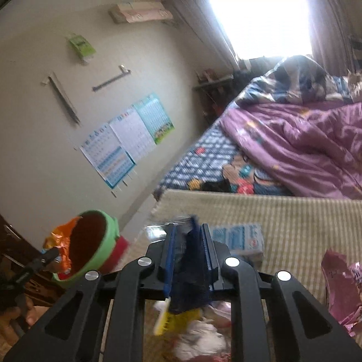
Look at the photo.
depth reading for the checked mat @ column 312, row 222 - 8.9 inches
real distance point column 48, row 117 to the checked mat @ column 312, row 222 - 70.0 inches
point column 48, row 117 camera range - 43.7 inches
point column 229, row 127 depth from viewpoint - 50.7 inches
depth reading for point column 274, row 164 - 31.5 inches
